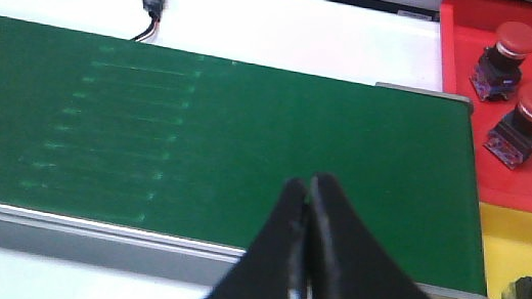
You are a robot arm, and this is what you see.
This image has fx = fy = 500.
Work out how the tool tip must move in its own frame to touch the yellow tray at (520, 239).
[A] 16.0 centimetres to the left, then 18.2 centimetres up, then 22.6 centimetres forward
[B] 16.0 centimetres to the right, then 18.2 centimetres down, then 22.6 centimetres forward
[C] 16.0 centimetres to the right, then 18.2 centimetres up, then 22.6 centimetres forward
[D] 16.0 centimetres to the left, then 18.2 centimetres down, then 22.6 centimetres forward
B
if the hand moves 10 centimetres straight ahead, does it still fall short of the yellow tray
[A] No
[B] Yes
B
